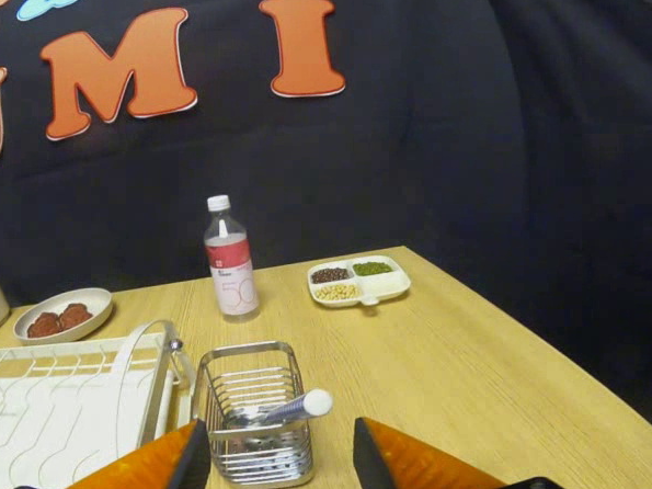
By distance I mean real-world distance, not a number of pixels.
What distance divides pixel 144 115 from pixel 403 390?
71.1 cm

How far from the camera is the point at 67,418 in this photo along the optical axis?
0.820 feet

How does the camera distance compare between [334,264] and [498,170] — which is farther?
[498,170]

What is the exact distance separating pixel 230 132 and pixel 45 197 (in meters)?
0.447

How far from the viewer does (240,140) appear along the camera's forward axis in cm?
68.1

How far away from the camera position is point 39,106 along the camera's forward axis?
1.809 feet

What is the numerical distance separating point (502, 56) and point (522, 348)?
83.6cm

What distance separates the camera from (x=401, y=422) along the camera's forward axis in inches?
10.79

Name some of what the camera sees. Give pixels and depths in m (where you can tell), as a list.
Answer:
- table [496, 397]: 0.290 m
- wire basket [253, 412]

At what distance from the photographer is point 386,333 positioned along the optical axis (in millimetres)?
419

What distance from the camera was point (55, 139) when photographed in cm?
58.4

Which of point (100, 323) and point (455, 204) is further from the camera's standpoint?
point (455, 204)

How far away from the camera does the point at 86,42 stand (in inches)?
21.13

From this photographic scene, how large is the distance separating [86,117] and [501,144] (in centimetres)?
95.7

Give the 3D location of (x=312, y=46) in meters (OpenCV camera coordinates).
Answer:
(-0.010, -0.484, 0.656)

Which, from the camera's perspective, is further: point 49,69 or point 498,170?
point 498,170

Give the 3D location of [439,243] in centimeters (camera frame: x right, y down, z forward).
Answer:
(27.4, -0.6, 83.5)

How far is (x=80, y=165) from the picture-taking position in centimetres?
61.5
